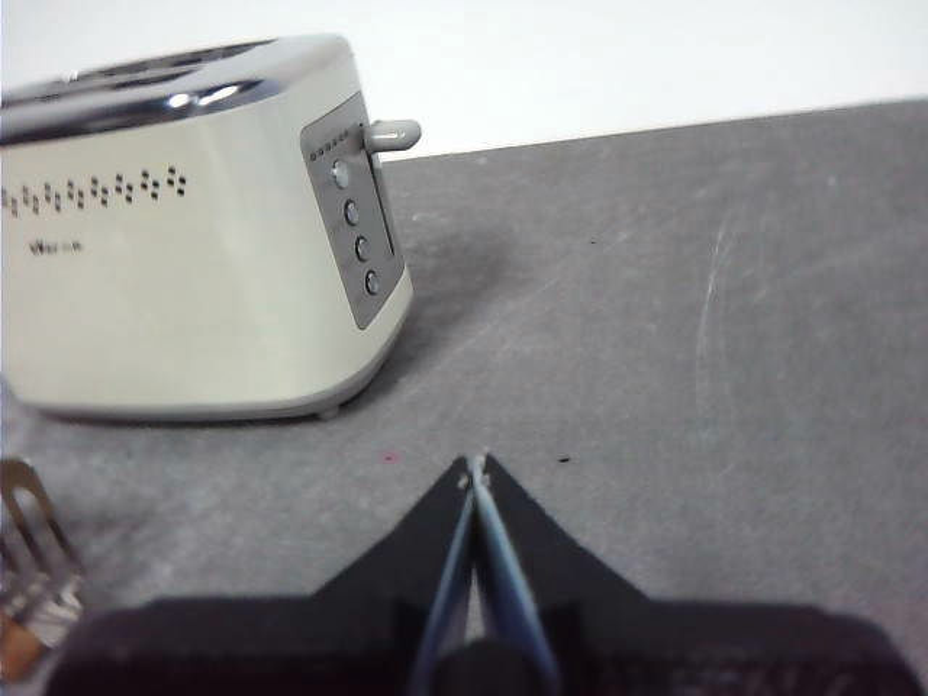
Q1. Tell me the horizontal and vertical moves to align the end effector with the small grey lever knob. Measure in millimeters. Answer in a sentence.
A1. The move is 44mm to the left and 51mm up.

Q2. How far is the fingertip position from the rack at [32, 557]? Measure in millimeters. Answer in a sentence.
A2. I estimate 297mm.

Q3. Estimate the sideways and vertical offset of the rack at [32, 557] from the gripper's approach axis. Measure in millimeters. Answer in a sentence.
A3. To line the gripper up with the rack at [32, 557] in its own frame, it should move 214mm to the left and 137mm down.

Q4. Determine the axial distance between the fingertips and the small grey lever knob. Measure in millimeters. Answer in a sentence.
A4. I'd say 266mm.

